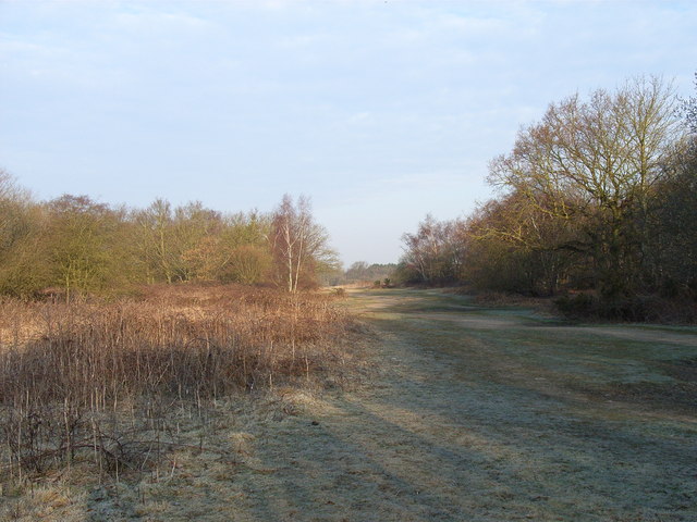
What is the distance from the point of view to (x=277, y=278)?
3603cm

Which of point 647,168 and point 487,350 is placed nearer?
point 487,350

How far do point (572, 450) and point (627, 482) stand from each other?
0.76 metres

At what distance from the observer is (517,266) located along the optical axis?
95.9 ft

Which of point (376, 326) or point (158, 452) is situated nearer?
point (158, 452)

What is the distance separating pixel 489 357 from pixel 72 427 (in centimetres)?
834

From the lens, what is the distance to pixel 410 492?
3725 mm

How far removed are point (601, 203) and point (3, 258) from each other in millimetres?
22409

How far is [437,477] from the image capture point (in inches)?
158

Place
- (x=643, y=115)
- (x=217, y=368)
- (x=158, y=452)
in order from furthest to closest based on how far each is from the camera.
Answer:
1. (x=643, y=115)
2. (x=217, y=368)
3. (x=158, y=452)

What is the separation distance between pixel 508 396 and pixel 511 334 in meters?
7.92

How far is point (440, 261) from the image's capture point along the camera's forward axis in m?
60.5

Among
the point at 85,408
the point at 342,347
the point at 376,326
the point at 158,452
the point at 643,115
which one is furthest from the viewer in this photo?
the point at 643,115

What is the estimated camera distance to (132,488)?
3.78 metres

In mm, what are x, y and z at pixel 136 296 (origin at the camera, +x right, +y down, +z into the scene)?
(-8783, 1468, 20953)

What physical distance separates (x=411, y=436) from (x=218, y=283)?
92.1 feet

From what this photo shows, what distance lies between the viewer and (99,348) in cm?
714

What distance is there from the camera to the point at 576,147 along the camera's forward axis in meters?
21.0

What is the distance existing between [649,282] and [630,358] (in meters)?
11.2

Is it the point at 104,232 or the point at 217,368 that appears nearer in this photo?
the point at 217,368

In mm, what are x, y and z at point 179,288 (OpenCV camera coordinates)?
(-9231, 1514, 27547)

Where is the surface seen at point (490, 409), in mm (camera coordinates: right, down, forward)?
(1790, 1872, 6363)

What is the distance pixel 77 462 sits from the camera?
4.24m
